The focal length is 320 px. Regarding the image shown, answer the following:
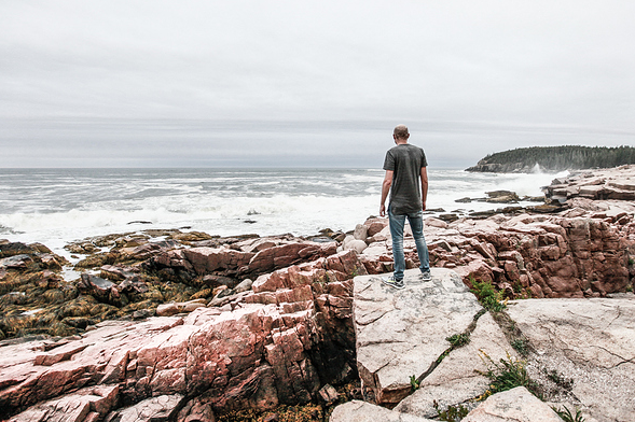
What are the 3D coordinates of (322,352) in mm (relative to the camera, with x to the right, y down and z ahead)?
(114, 2560, 5746)

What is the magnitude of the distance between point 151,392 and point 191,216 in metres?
20.4

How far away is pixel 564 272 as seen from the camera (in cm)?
869

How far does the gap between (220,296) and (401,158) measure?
6.64m

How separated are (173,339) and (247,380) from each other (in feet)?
4.41

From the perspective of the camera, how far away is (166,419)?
14.2 ft

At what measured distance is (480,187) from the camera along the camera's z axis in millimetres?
44243

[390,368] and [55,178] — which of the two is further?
[55,178]

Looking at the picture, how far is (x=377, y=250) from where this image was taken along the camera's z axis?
781cm

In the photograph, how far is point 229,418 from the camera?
15.5ft

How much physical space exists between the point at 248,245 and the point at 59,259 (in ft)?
25.4

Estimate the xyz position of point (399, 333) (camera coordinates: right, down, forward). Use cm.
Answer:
(111, 165, 423)

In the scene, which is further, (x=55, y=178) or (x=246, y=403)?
(x=55, y=178)

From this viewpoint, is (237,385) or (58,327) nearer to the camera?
(237,385)

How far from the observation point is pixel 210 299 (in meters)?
9.51

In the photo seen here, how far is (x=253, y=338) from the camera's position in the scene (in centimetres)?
531

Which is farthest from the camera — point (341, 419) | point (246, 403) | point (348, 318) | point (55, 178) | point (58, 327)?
point (55, 178)

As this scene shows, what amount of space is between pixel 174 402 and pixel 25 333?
5789mm

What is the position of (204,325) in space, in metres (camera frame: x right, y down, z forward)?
(-1.88, 1.92, 5.39)

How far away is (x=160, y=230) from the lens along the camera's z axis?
730 inches

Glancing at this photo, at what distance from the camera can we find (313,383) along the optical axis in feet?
17.5

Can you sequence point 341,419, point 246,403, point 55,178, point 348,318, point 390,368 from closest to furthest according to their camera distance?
point 341,419, point 390,368, point 246,403, point 348,318, point 55,178

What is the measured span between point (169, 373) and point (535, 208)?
26.6 m
